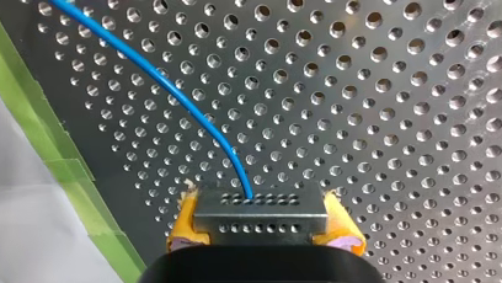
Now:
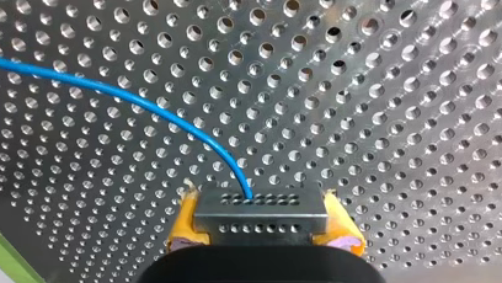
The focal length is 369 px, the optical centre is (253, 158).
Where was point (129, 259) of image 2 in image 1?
hidden
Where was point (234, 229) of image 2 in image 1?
moved
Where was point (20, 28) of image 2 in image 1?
[207, 12]
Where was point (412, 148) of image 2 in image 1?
out of view
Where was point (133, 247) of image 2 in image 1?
hidden
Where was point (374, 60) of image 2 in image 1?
out of view
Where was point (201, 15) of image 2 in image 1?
out of view
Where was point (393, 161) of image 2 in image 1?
out of view
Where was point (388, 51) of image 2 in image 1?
out of view
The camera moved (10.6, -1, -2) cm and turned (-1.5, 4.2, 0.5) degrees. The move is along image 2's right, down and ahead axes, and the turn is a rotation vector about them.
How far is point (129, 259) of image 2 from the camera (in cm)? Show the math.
Same point in image 1: hidden, so can't triangulate
Depth by eye: about 37.6 cm
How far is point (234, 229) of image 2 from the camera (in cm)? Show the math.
Same point in image 1: it moved, so can't triangulate
Depth by eye: about 11.6 cm
